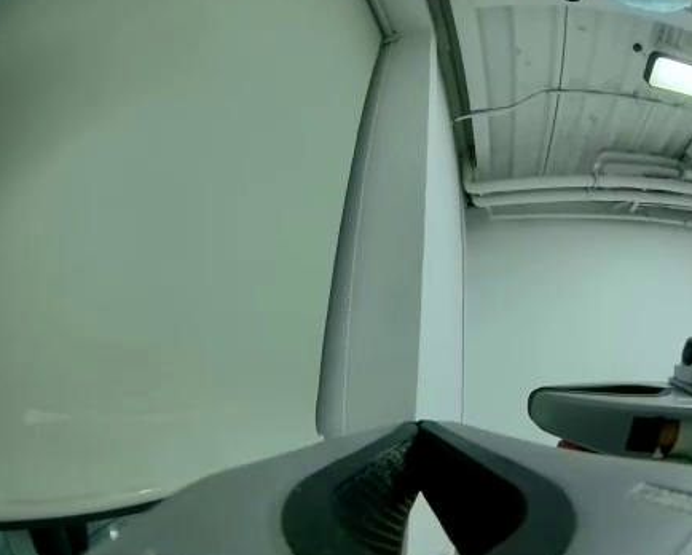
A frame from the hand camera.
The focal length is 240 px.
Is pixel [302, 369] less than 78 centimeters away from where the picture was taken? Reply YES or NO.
YES
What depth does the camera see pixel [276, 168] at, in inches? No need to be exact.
15 inches
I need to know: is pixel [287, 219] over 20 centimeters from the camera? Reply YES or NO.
YES
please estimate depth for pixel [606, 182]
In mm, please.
990 millimeters
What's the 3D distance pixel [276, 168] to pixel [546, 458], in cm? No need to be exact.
44 centimeters
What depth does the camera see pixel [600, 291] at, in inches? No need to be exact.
46 inches
